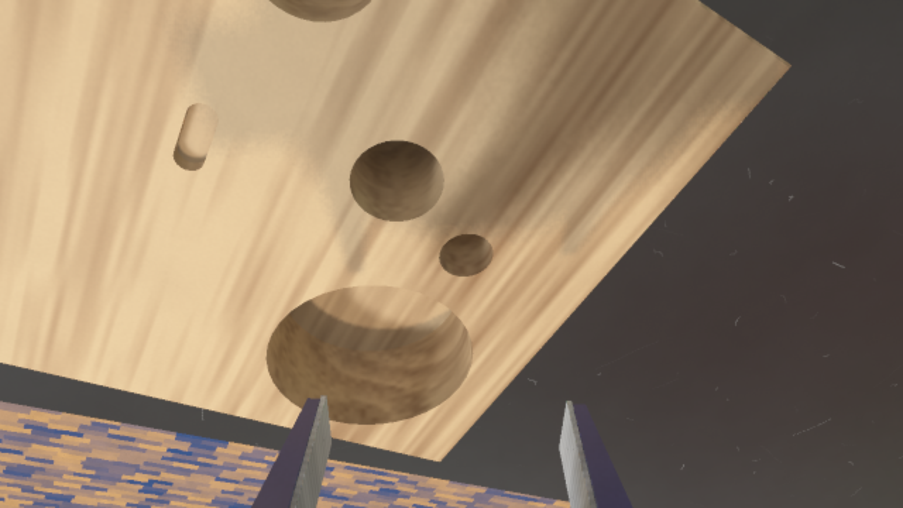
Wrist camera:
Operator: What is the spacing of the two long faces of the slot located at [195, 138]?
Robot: Approx. 0.006 metres
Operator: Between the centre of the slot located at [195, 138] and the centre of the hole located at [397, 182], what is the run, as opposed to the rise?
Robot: Approx. 0.039 metres
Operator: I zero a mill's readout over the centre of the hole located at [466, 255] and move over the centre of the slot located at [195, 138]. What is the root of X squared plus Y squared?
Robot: Approx. 0.060 metres
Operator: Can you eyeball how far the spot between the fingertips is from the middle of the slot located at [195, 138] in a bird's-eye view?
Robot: Approx. 0.060 metres
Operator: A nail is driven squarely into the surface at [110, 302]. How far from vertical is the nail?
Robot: Approx. 0°
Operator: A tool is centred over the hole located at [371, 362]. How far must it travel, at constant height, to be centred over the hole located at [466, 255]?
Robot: Approx. 0.041 metres
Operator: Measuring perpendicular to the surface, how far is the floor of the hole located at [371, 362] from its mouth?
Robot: Approx. 0.028 metres
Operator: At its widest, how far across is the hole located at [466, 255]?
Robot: Approx. 0.012 metres
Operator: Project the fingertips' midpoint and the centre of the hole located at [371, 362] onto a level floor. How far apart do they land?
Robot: Approx. 0.028 metres
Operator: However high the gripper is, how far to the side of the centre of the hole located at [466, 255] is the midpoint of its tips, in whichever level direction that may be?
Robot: Approx. 0.013 metres
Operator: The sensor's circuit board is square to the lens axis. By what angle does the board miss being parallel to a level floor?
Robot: Approx. 39°
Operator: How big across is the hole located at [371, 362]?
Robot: Approx. 0.053 metres
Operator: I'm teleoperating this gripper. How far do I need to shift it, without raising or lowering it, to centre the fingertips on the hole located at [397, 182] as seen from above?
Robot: Approx. 0.031 metres
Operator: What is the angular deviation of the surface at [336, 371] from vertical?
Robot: Approx. 0°
